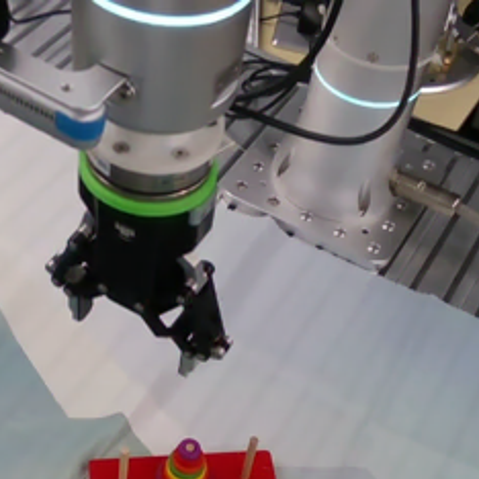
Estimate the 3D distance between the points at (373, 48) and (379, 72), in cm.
3.0
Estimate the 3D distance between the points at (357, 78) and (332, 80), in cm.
3.3
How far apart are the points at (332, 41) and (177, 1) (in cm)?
58.9
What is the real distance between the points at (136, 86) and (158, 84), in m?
0.01
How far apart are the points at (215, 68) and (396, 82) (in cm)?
55.7
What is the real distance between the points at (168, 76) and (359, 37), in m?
0.54
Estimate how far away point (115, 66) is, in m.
0.49
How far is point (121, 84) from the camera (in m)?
0.50
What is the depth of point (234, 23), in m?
0.49
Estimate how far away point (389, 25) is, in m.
0.94
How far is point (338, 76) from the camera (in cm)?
101.2
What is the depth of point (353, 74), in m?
1.00
